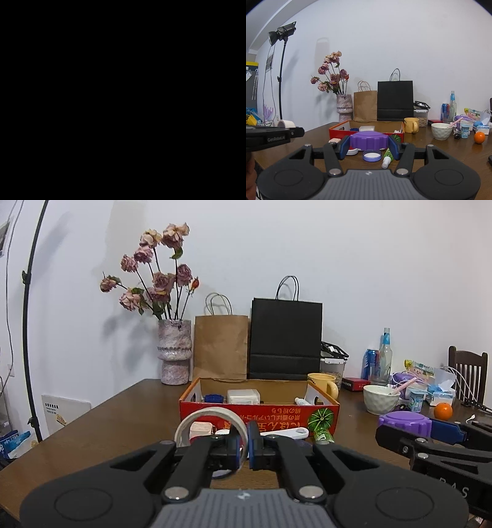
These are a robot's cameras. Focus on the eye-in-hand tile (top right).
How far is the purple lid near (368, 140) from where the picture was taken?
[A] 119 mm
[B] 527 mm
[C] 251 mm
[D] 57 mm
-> A
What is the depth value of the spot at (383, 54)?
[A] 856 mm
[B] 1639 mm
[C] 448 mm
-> A
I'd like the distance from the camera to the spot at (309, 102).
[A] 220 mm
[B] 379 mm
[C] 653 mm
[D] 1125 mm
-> D
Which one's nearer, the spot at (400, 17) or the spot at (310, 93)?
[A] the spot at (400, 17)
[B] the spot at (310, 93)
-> A
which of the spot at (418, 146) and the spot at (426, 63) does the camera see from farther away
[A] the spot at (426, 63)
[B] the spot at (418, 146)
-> A
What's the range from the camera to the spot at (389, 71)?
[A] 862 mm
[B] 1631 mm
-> A
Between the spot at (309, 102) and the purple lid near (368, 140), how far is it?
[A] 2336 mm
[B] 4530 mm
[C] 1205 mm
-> C
